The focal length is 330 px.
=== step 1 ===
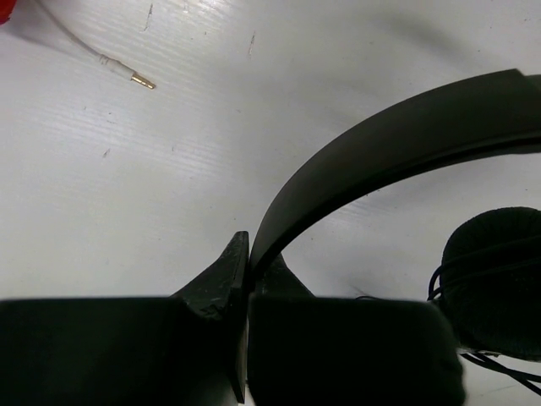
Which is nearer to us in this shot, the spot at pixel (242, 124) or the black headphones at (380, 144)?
That would be the black headphones at (380, 144).
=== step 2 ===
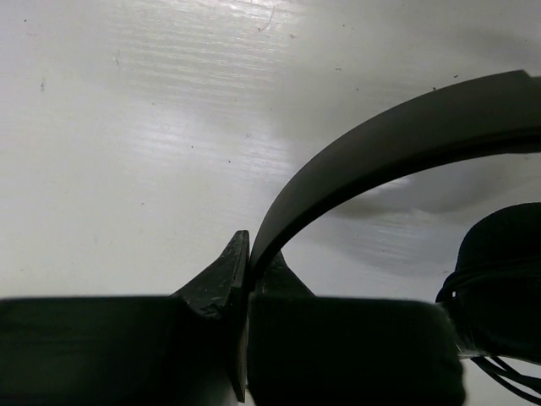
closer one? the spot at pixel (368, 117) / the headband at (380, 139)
Looks like the headband at (380, 139).
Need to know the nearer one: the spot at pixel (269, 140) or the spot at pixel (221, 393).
It looks like the spot at pixel (221, 393) is nearer.
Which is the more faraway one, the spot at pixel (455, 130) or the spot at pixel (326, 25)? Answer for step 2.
The spot at pixel (326, 25) is deeper.
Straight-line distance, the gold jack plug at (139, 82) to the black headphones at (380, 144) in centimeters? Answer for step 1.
20.1 cm or so.
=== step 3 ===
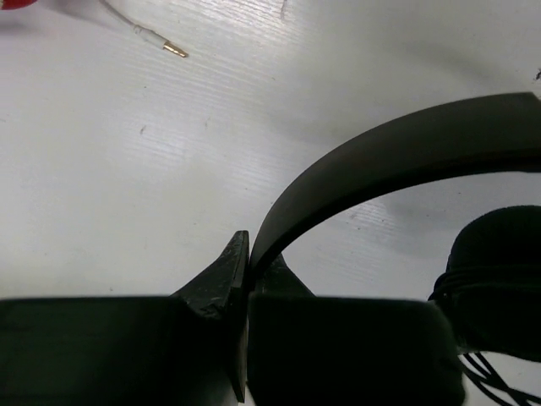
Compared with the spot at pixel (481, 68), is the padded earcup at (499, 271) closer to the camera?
yep
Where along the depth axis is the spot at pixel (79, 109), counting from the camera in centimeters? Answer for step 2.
Close to 19.1 cm.
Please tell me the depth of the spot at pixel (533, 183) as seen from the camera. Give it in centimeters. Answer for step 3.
Its depth is about 23.4 cm.
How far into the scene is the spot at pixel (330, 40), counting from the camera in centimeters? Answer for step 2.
Close to 15.6 cm.
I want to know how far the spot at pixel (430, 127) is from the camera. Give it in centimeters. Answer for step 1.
Its depth is about 6.2 cm.
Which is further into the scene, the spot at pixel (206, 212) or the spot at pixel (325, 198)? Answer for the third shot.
It would be the spot at pixel (206, 212).
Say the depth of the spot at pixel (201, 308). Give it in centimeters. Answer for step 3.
7.0 cm from the camera.
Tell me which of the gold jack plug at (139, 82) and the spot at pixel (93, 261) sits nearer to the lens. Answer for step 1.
That's the gold jack plug at (139, 82).
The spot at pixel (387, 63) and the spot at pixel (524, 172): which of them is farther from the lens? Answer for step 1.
The spot at pixel (524, 172), it's more distant.
